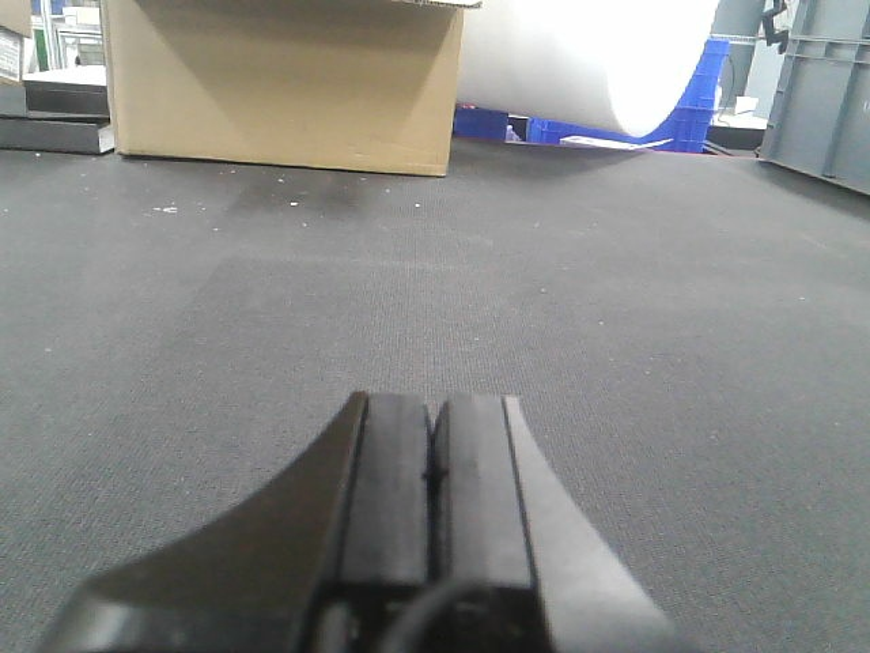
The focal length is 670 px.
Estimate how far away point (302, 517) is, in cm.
7.7
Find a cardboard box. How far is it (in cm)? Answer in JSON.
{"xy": [343, 85], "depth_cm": 89.0}
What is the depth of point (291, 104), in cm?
88.9
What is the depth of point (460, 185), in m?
0.91
